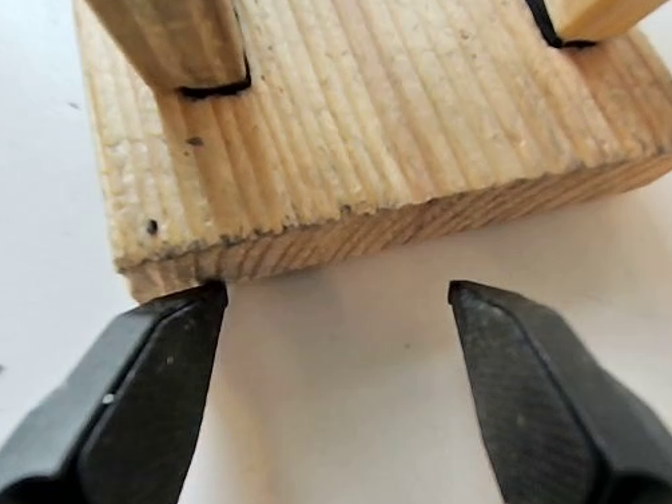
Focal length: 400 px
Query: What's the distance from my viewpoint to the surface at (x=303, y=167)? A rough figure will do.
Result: 88 mm
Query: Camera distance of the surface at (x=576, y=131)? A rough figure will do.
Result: 100 mm
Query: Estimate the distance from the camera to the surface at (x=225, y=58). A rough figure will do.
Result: 83 mm
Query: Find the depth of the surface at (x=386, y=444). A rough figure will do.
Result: 97 mm
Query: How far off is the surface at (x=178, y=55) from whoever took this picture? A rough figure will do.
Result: 80 mm
